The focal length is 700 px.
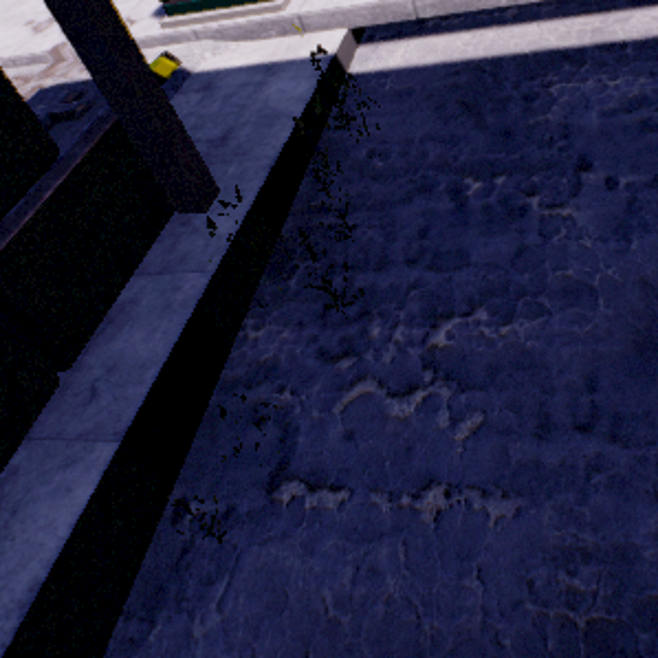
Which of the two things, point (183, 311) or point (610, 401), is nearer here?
point (610, 401)

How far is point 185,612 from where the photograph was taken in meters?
4.23

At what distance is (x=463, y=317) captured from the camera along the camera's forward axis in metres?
4.61

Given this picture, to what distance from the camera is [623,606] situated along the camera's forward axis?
3356 mm

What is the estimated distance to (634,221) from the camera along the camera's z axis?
452cm

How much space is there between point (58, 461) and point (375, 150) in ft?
10.8

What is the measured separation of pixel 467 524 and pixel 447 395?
0.78 m

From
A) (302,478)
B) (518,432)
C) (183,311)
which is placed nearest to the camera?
(518,432)

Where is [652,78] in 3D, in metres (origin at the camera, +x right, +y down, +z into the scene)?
(2.69, -2.07, 5.26)

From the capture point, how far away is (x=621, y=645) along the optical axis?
3.28m

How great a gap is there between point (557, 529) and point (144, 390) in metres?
2.45

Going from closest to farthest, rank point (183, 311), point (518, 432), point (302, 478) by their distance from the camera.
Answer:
point (518, 432)
point (302, 478)
point (183, 311)

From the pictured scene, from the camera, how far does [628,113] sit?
16.8 feet

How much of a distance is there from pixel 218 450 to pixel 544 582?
2.14 meters

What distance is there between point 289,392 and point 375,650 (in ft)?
5.34

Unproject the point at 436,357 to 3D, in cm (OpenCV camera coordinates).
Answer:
(70, 16, 452)

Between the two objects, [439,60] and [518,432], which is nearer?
[518,432]

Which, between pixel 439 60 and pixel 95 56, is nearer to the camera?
pixel 95 56

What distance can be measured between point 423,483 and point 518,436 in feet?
1.91

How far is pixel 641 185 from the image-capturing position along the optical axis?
467cm

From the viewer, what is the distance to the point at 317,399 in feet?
15.4

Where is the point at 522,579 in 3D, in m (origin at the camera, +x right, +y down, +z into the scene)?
(0.97, 1.19, 3.61)

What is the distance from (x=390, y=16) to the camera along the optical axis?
6655 mm
